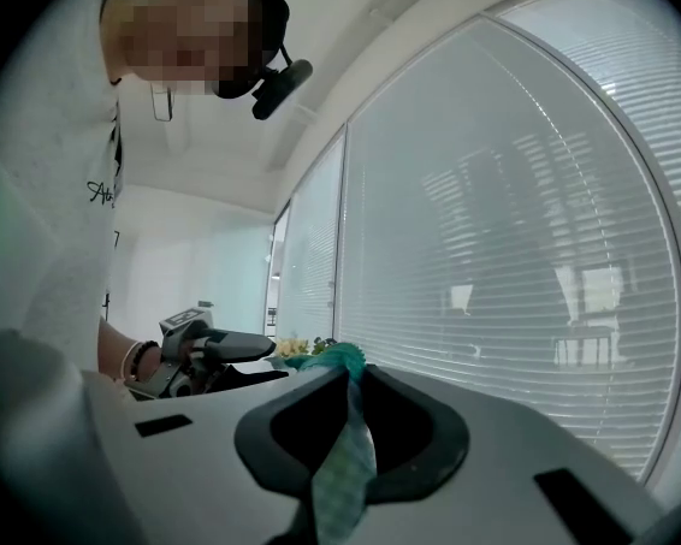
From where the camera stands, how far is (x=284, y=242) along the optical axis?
6.451ft

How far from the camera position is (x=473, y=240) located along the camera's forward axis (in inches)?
15.03

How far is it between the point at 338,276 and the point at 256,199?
105.12 inches

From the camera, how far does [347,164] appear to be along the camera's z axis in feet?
3.324

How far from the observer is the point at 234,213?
2.519 meters

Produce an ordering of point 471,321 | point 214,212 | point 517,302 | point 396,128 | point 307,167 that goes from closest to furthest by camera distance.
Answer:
point 517,302 → point 471,321 → point 396,128 → point 307,167 → point 214,212

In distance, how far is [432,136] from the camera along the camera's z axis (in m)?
0.512

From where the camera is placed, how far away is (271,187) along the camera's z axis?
296.1 cm

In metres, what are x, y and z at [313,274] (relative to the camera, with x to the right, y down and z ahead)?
(-0.173, 0.015, 1.151)

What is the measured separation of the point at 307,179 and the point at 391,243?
1.412m

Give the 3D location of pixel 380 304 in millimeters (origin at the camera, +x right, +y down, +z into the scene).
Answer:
(144, 118, 635)

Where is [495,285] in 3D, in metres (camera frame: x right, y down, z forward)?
(0.346, 0.029, 0.325)

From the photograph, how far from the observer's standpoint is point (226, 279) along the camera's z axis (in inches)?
92.14

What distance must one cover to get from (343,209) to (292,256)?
0.797m

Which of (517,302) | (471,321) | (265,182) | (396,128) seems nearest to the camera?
(517,302)

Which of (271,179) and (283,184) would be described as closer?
(283,184)

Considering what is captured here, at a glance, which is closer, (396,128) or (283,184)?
(396,128)

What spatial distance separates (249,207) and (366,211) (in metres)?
2.616

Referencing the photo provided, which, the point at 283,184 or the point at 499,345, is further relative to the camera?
the point at 283,184

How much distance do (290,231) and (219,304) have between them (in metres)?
1.481

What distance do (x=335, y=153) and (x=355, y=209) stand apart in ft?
2.237

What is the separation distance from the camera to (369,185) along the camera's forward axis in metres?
0.791

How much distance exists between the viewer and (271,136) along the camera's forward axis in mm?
2252
